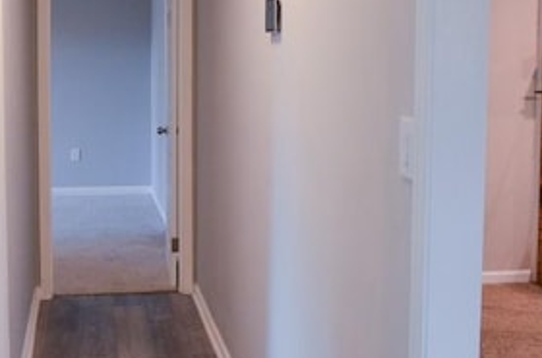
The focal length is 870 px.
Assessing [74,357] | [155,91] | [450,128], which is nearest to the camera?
[450,128]

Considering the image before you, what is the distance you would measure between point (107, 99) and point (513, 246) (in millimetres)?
4601

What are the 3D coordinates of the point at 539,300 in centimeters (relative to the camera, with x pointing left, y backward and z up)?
(-158, -524, -72)

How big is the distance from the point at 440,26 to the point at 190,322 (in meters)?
3.51

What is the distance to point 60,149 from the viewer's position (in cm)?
871

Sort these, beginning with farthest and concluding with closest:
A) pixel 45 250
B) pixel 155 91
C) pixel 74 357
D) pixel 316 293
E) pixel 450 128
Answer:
1. pixel 155 91
2. pixel 45 250
3. pixel 74 357
4. pixel 316 293
5. pixel 450 128

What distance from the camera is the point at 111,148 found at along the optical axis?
8818mm

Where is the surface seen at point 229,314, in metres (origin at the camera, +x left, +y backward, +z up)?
(0.20, -4.12, -0.63)

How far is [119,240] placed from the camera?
6.87 m

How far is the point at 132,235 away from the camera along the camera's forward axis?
23.2 feet

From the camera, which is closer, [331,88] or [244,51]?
[331,88]

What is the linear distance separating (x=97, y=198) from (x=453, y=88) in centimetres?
738

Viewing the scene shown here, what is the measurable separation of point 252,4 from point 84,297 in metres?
2.60

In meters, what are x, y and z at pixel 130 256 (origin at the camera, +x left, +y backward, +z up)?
(1.02, -6.37, -0.56)

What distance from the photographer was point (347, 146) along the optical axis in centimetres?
224

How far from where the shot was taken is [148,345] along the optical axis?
4491mm

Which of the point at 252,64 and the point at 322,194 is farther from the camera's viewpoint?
the point at 252,64

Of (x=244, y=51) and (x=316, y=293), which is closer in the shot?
(x=316, y=293)

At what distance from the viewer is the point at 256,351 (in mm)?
3460

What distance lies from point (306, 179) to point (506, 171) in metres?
3.14

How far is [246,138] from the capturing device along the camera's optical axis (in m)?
3.67

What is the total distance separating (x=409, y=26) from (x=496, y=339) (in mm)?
3100

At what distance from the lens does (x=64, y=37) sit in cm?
850
